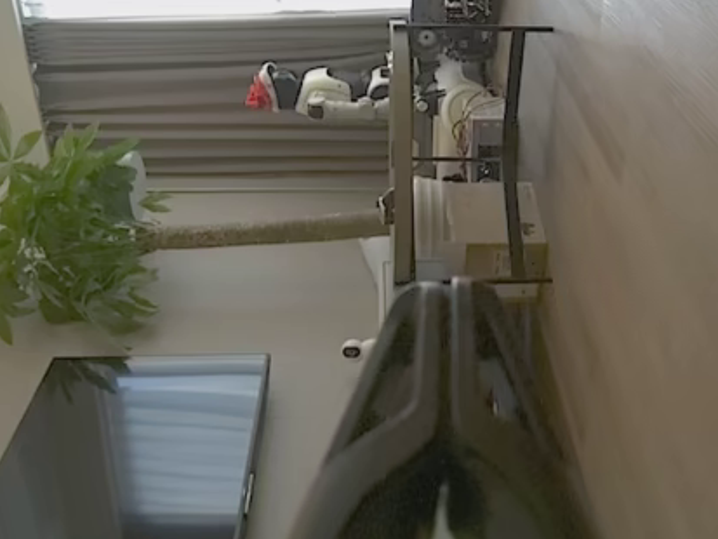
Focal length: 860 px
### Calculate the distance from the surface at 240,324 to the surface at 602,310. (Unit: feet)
5.9 feet

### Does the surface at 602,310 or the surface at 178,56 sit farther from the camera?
The surface at 178,56

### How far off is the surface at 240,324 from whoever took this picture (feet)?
11.5 feet

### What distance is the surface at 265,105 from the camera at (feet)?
12.5 feet

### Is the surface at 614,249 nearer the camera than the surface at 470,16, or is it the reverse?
The surface at 614,249

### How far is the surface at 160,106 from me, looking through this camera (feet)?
14.2 feet

